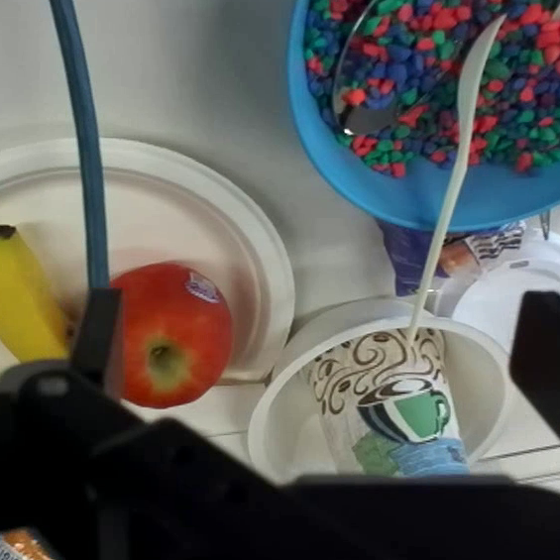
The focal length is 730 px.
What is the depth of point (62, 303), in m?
0.408
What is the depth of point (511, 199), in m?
0.334
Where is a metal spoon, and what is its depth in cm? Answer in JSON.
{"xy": [363, 117], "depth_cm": 31.9}
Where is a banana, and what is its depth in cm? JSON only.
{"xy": [29, 320], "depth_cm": 37.2}
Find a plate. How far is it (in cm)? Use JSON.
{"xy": [182, 216], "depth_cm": 38.3}
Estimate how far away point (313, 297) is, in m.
0.429
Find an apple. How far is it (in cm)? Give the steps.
Pixel: (173, 320)
Endpoints: (167, 263), (182, 403)
Apparent size = √((182 − 167)² + (403 − 263)²) = 141 px
Physical size ≈ 7.1 cm
Depth = focal length × physical size ÷ apparent size = 730 × 7.1 ÷ 141 = 36.8 cm
